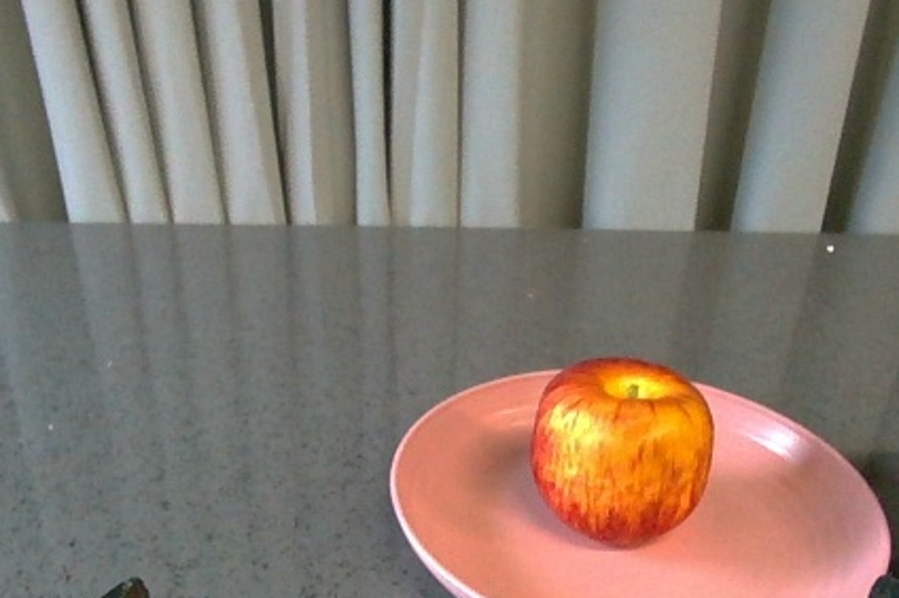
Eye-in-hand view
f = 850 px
Hey, how wide's the apple, in mm? Roughly is fine. Leave out the unit.
Answer: 67
From where this photo was taken, how far away is the plate, in mm? Roughly is fine. Leave out the unit.
Answer: 317
